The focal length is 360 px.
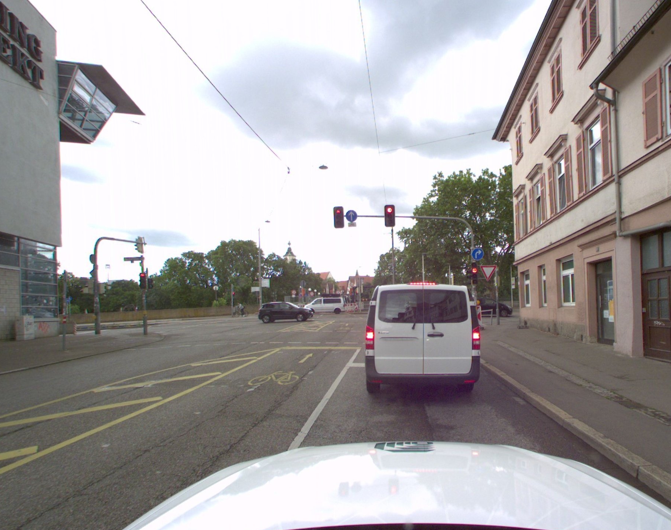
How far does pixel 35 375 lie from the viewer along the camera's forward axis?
9.96 meters

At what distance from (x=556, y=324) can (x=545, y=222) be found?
161 inches

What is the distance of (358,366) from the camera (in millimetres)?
8464

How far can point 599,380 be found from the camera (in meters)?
5.73

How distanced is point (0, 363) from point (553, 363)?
1599cm

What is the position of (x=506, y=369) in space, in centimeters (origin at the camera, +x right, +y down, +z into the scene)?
(362, 216, 689)

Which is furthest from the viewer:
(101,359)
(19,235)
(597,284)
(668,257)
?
(19,235)

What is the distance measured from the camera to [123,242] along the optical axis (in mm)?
27829

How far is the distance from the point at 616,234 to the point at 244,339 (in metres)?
13.5

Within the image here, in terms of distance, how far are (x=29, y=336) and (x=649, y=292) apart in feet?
80.9

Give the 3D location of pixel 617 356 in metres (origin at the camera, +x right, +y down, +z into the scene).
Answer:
(7.01, 2.20, 7.64)

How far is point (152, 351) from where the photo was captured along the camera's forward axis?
44.2ft

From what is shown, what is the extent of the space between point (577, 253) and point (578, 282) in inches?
37.3

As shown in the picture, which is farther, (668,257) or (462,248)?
(462,248)

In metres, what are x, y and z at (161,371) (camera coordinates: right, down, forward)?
(-3.89, 2.48, 8.90)

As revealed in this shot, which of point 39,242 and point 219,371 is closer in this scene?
point 219,371

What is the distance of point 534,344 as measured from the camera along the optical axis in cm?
1048

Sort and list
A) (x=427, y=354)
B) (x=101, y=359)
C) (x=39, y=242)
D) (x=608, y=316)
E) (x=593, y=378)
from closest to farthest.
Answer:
(x=427, y=354) < (x=593, y=378) < (x=608, y=316) < (x=101, y=359) < (x=39, y=242)

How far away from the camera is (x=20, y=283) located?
2002cm

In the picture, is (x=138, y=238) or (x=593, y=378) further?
(x=138, y=238)

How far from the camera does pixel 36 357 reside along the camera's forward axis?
1351 centimetres

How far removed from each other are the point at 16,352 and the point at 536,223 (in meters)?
20.7

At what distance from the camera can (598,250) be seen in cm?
947
